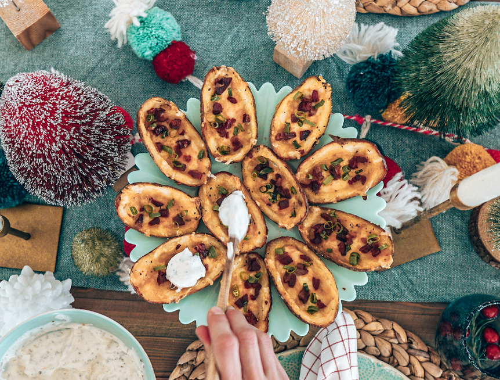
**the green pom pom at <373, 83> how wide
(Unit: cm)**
6.5 centimeters

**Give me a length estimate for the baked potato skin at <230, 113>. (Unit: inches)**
4.3 inches

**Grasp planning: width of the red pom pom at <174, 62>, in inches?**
2.0 inches

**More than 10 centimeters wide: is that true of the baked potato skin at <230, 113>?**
No

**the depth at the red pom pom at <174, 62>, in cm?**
53.7 centimeters

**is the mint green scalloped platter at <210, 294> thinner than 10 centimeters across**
No

